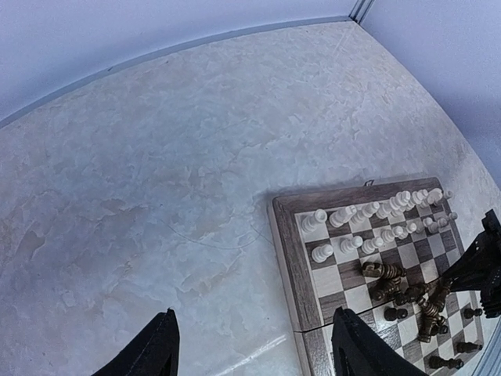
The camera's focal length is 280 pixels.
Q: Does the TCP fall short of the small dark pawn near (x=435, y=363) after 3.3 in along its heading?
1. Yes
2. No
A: 2
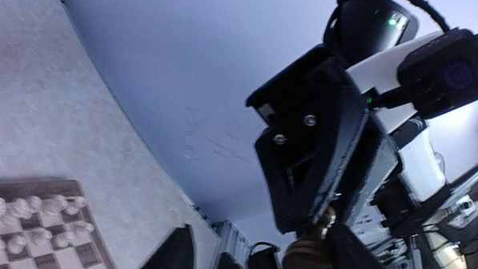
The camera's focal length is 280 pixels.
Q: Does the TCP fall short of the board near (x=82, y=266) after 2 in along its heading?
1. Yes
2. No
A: 1
